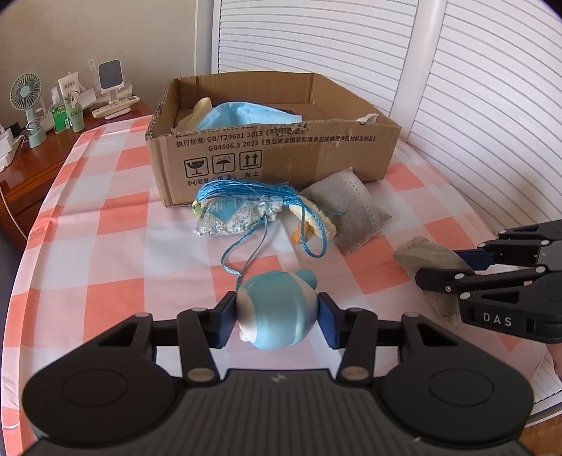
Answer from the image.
If you slide a sheet of paper down over the printed photo from its top edge, which of the blue face mask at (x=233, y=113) or the light-blue plush toy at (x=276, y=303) gets hidden first?
=> the blue face mask
Which statement about distance from the camera is true: the blue face mask is nearer or the light-blue plush toy is nearer?
=> the light-blue plush toy is nearer
